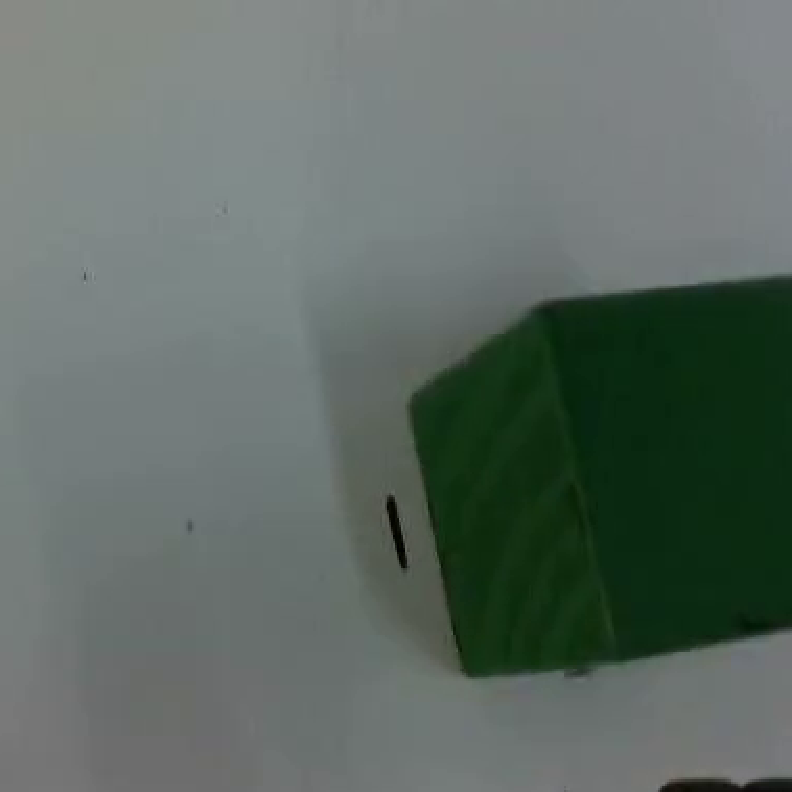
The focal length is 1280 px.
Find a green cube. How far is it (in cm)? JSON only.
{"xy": [659, 475], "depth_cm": 17.6}
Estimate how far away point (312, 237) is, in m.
0.234
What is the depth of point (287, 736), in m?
0.213
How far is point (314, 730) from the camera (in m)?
0.214
